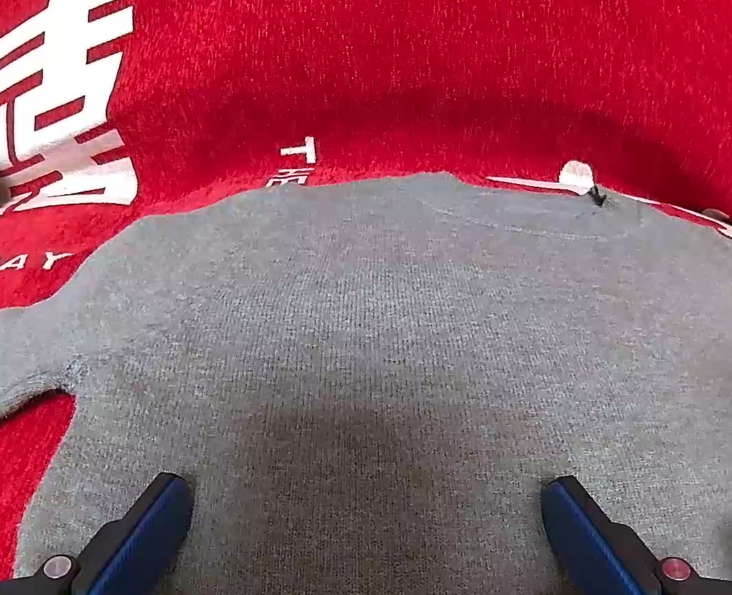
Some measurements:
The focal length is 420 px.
Q1. depth from camera for pixel (304,243)
A1. 20.7 cm

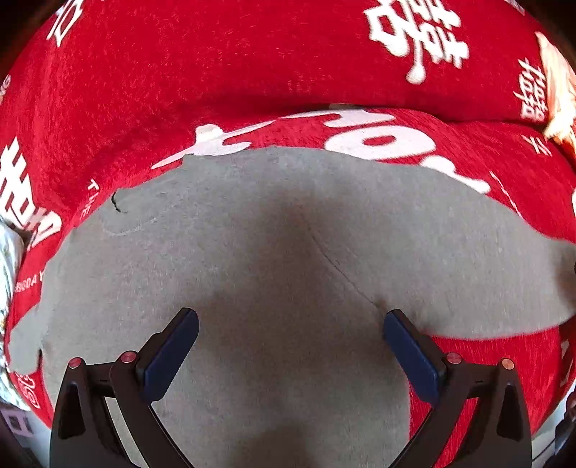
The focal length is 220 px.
Q2. depth from camera for pixel (453,232)
A2. 13.5 cm

